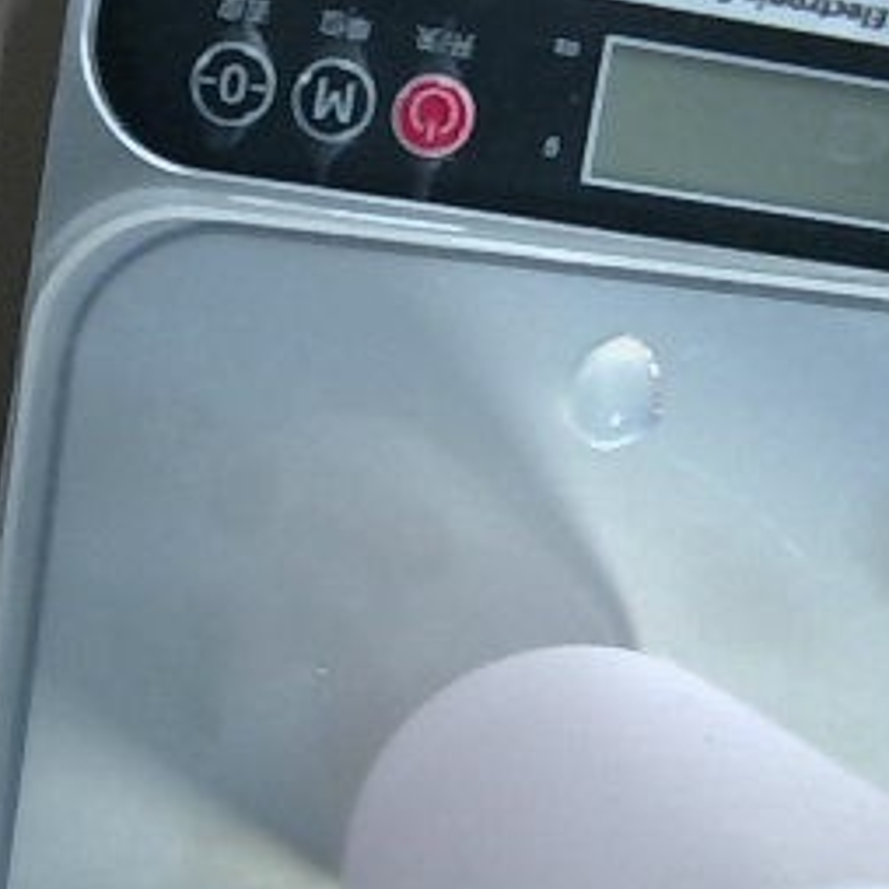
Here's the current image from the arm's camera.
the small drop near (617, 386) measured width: 1.4 centimetres.
